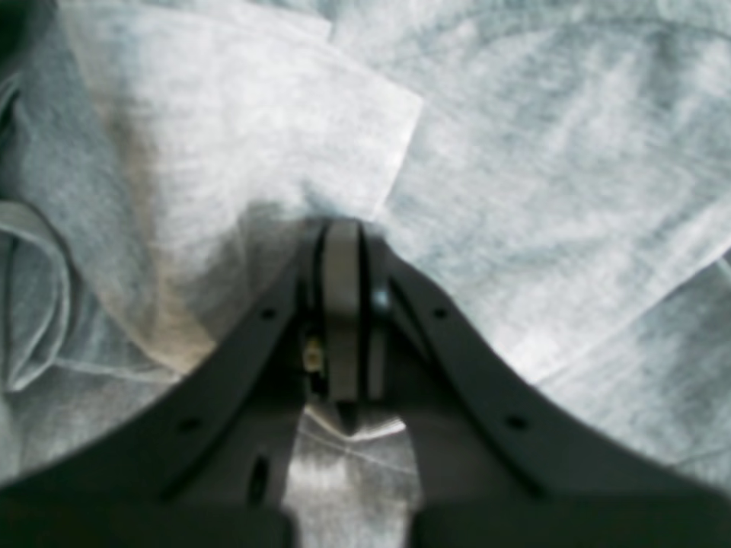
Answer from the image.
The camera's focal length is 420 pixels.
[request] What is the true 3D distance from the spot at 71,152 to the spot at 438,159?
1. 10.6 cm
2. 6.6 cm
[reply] 1.
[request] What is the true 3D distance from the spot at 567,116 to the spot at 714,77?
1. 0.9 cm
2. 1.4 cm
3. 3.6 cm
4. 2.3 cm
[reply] 3.
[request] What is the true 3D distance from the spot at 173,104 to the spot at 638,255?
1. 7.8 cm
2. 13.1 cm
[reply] 2.
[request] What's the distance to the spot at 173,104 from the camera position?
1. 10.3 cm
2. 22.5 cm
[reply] 1.
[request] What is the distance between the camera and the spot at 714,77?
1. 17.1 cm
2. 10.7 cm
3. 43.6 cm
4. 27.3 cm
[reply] 2.
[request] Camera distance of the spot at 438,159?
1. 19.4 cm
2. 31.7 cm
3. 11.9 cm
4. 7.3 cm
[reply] 3.
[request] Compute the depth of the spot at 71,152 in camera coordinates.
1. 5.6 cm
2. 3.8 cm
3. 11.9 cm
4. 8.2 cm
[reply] 3.
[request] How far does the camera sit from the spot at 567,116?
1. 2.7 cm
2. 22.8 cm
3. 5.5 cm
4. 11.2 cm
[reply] 4.
